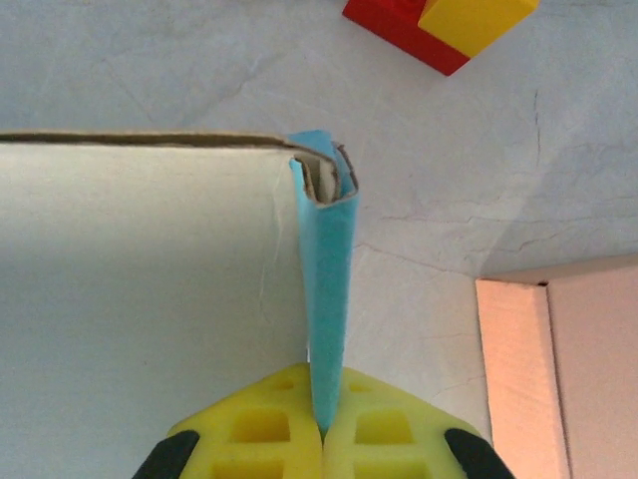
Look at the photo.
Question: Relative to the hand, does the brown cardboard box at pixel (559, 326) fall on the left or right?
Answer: right

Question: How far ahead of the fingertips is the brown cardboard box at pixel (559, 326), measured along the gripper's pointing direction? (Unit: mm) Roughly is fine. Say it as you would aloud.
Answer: sixty-two millimetres

